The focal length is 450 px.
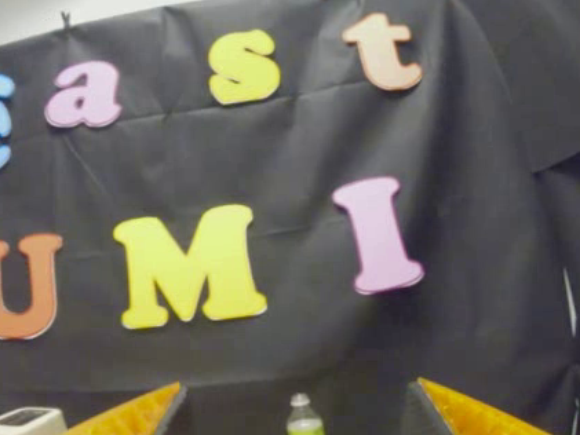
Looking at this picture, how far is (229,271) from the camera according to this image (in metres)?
1.05

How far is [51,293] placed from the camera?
0.99m

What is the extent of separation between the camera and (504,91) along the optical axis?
44.17 inches

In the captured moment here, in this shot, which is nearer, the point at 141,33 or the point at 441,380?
the point at 441,380

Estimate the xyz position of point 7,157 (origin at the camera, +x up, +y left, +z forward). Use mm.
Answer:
(189, 787, 1046)

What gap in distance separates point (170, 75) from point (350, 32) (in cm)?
56.7

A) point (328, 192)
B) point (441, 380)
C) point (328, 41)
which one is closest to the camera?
point (441, 380)

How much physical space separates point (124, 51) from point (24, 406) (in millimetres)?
1198

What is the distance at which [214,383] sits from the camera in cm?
95.4

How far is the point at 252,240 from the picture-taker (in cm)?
108.0

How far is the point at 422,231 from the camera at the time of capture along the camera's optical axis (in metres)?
1.05

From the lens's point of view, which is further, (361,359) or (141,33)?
(141,33)

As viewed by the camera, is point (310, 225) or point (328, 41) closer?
point (310, 225)

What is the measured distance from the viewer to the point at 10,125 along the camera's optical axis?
1073 millimetres

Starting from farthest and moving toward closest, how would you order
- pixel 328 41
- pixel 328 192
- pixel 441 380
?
pixel 328 41
pixel 328 192
pixel 441 380

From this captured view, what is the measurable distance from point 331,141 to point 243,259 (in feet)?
1.35

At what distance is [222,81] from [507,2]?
878 mm

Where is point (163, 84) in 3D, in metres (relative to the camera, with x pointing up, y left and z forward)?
(0.440, 0.370, 1.206)

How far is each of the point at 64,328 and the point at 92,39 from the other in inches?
39.32

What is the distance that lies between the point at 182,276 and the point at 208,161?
0.34 m

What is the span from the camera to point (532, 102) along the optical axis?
100.8 cm

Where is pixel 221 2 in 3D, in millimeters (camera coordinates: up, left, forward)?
(809, 229, 1297)

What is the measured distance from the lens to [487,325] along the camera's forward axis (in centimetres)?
97.2
